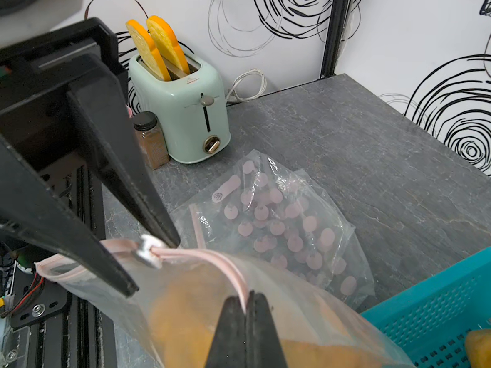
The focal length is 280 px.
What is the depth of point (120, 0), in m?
0.557
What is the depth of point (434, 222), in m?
0.475
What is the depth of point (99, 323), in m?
0.383
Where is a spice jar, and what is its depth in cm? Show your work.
Location: (145, 120)
Edges: (142, 112), (160, 166)
Span in pixels = √((160 - 142)² + (166 - 112)²) = 57 px
Actual span ≈ 10.7 cm
Distance from the camera = focal length × actual span / span in pixels = 280 × 10.7 / 57 = 52.6 cm
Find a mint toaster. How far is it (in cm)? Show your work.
Location: (186, 101)
Edges: (153, 112), (224, 92)
Span in pixels = √((224 - 153)² + (112 - 92)²) = 74 px
Actual span ≈ 13.5 cm
Distance from the camera = focal length × actual span / span in pixels = 280 × 13.5 / 74 = 51.1 cm
